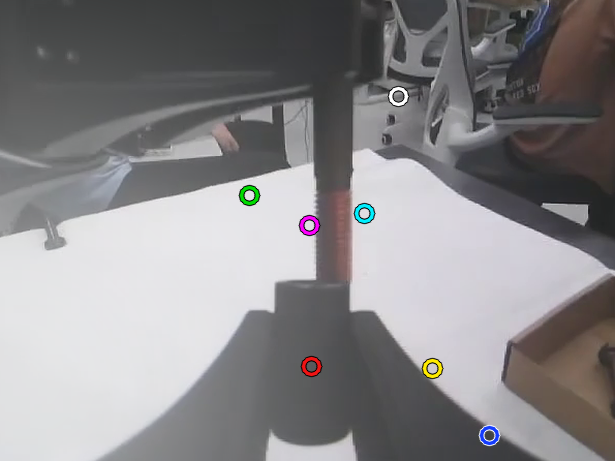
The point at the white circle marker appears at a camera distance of 3.528 m.
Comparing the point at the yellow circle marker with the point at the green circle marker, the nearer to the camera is the point at the yellow circle marker.
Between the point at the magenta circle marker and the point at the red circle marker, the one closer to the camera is the point at the red circle marker.
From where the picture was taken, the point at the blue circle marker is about 0.072 m away.
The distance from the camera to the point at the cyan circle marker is 0.650 m.
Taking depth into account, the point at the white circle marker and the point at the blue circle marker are 3.642 m apart.
